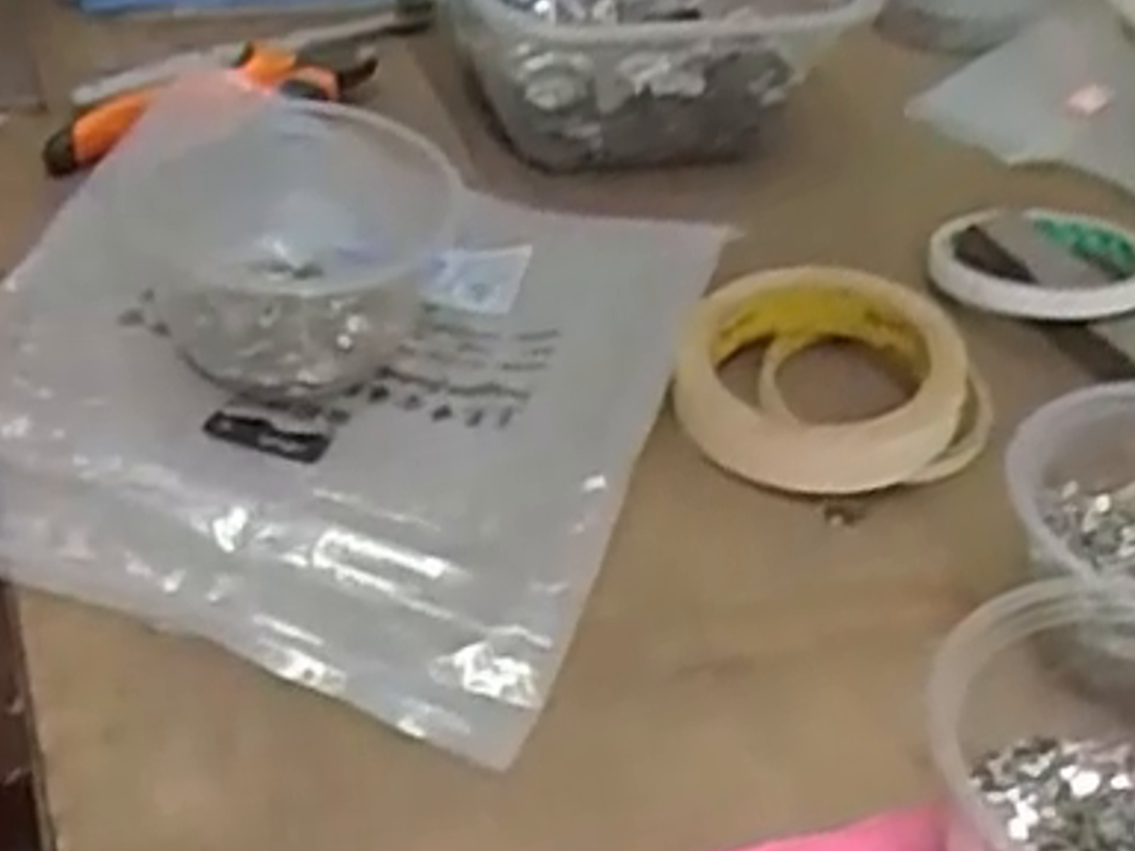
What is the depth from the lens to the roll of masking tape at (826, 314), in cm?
62.2
